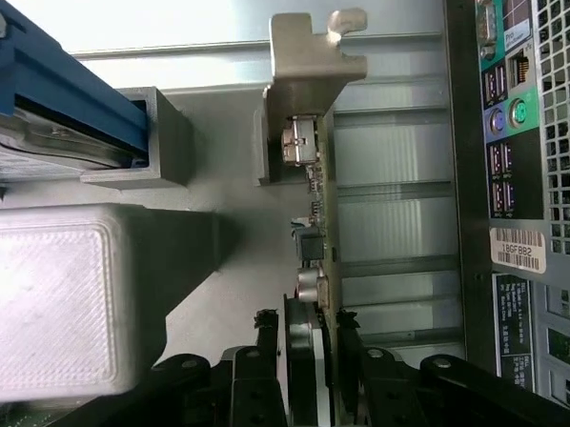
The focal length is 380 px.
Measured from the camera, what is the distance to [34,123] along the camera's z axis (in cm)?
9.2

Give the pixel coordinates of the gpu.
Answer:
(322, 230)

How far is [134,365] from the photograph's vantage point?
0.184 feet

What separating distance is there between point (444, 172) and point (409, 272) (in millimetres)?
57

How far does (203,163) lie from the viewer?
196 mm

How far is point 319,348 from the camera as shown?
0.119 m

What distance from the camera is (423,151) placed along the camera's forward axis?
20.0 centimetres

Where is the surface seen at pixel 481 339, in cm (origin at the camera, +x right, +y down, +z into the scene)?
(9.8, 6.3, 18.5)

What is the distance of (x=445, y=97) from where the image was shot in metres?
0.194

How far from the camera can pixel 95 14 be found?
198mm

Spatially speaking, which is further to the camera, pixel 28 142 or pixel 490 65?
pixel 490 65

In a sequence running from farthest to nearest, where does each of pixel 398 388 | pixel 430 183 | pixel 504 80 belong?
pixel 430 183
pixel 504 80
pixel 398 388

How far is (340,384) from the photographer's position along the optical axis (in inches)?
4.66

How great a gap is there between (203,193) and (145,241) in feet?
0.447

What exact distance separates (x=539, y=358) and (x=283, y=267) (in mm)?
133

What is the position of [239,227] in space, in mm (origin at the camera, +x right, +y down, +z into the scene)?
(-24, 7, 196)

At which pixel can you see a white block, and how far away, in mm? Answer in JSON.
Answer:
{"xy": [50, 294], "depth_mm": 53}

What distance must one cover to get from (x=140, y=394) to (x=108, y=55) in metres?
0.179

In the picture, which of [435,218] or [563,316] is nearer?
[563,316]
